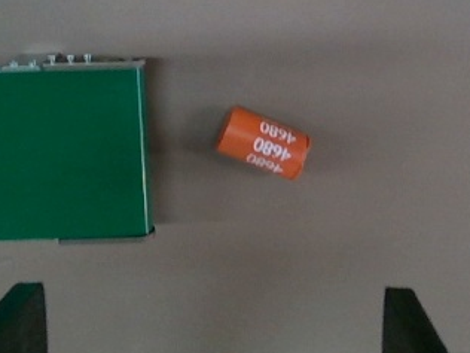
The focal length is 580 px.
The real-world length of the orange cylinder comes to approximately 8.1 cm.
The camera sees the orange cylinder at a depth of 52.1 cm.
In reality, the orange cylinder is 4.5 cm wide.
